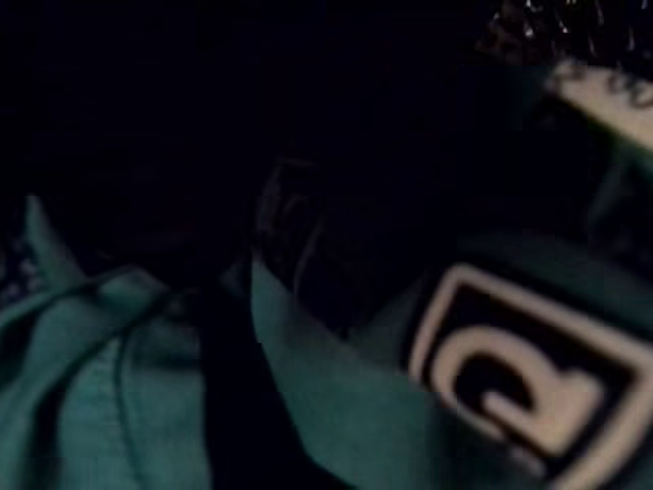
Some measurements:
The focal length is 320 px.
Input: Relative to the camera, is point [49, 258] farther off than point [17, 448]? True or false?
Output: true
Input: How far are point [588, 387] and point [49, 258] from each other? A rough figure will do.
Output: about 0.13 metres
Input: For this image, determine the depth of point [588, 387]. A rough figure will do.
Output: about 0.06 metres
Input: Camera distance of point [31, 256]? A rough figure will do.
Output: about 0.08 metres
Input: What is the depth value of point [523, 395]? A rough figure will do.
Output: about 0.07 metres
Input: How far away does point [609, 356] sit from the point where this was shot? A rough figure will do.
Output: about 0.06 metres
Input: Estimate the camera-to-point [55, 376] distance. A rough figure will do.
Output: about 0.06 metres
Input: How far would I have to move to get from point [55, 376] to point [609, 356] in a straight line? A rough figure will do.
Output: about 0.11 metres
